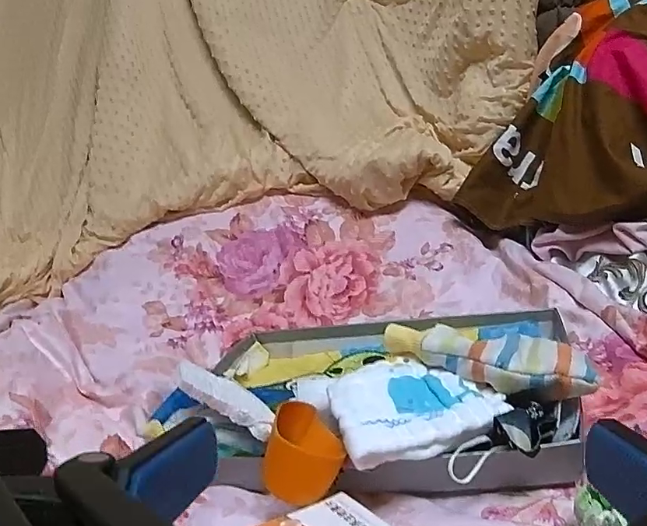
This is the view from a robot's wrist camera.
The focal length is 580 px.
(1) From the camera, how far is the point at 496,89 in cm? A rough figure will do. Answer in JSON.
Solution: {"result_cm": 84}
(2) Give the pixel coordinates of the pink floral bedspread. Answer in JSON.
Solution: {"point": [99, 366]}
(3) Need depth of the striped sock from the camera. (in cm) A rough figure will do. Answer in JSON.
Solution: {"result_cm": 39}
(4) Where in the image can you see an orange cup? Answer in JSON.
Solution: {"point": [301, 464]}
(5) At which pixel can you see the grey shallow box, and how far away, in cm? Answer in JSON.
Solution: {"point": [543, 475], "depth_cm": 36}
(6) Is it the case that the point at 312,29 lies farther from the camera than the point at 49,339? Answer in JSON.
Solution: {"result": true}
